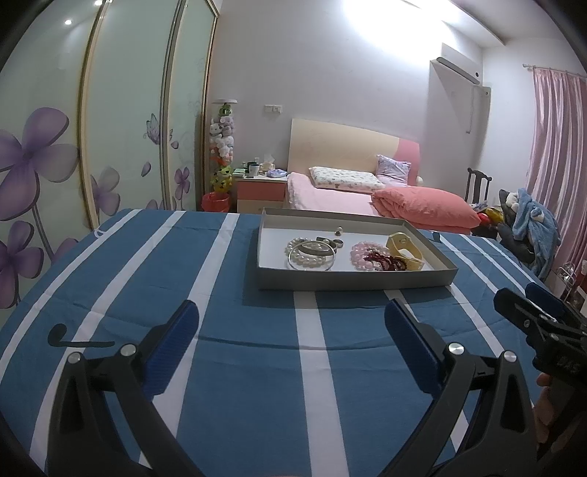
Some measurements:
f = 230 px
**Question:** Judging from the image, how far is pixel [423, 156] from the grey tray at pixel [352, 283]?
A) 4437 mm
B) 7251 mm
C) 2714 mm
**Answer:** C

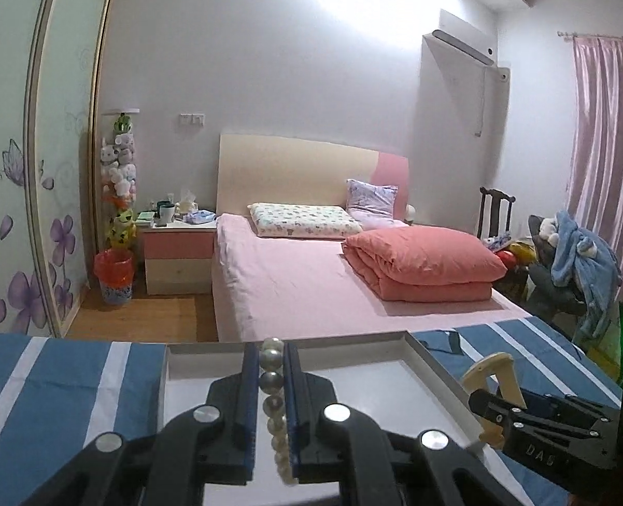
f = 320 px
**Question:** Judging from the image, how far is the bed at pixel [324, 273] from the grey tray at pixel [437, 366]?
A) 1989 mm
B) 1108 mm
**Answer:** B

